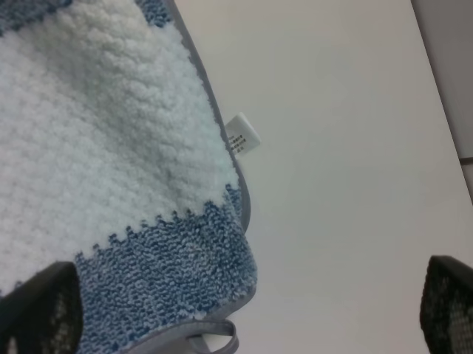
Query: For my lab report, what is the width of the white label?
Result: Roughly 1.5 cm
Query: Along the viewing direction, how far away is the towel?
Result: Roughly 20.0 cm
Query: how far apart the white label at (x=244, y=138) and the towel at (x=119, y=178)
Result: Roughly 7.5 cm
